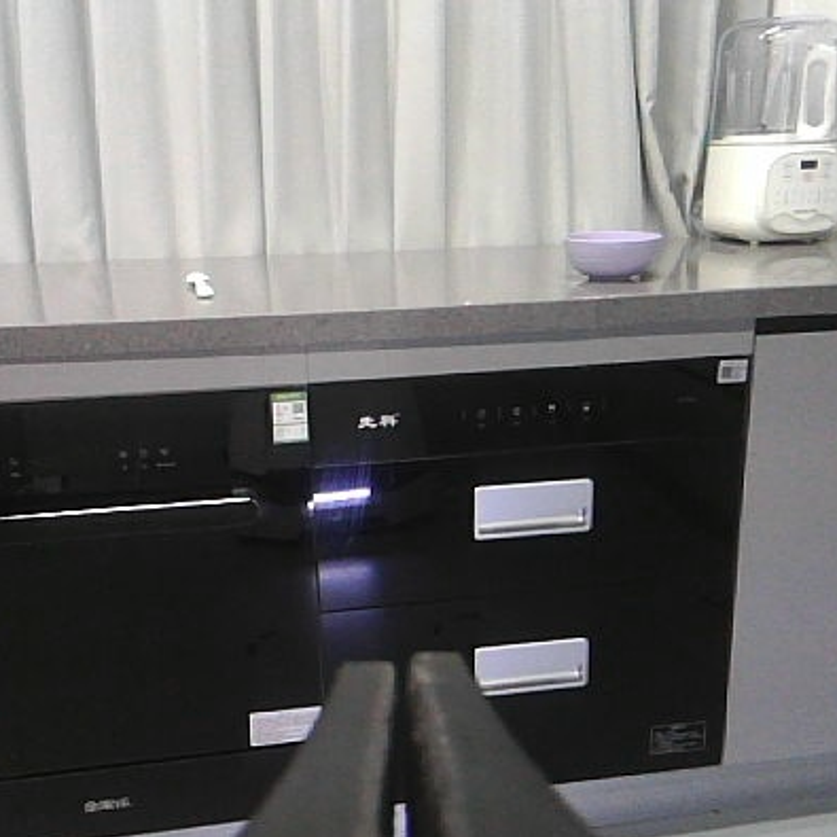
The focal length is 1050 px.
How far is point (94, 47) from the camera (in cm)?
169.9
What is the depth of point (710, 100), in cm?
189.3
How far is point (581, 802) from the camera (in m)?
1.55
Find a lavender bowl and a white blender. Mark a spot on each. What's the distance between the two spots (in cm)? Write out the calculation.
Lavender bowl: pixel (609, 255), depth: about 138.8 cm
White blender: pixel (772, 157), depth: about 171.8 cm
Difference across the image: about 39.8 cm
Depth difference = 171.8 - 138.8 = 33.0 cm
Total distance = sqrt(difference across the image^2 + depth difference^2) = sqrt(39.8^2 + 33.0^2) = 51.7 cm
